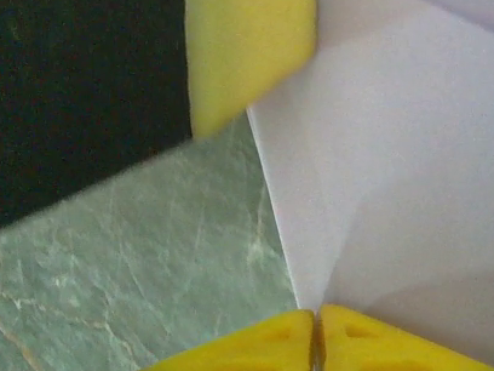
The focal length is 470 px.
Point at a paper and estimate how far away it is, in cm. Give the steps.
Location: (443, 165)
Opposite edges: (362, 309), (487, 32)
Size in pixels = sqrt((487 - 362)**2 + (309 - 32)**2) = 304 px
Real size ~ 5.4 cm
Distance = focal length * real size / size in pixels = 470 * 5.4 / 304 = 8.3 cm
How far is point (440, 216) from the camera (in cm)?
8.0
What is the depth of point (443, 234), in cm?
8.0
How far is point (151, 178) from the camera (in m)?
0.12
